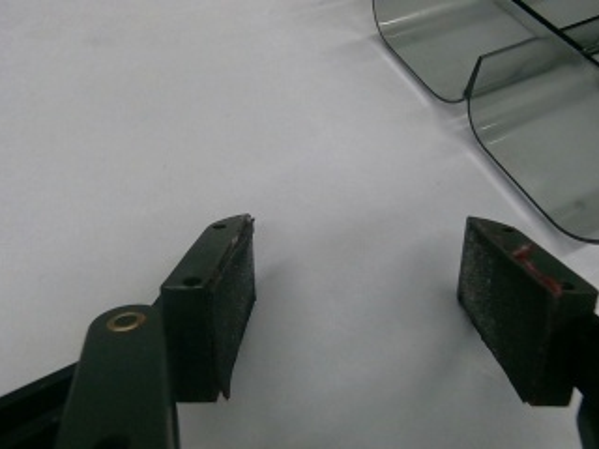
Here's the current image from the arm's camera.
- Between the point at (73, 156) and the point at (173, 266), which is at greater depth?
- The point at (73, 156).
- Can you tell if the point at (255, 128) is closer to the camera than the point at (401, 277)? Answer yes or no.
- No.
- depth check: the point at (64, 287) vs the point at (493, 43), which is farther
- The point at (493, 43).
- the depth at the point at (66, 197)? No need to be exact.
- 13 centimetres.
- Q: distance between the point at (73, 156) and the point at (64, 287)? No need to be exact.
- 5 centimetres.
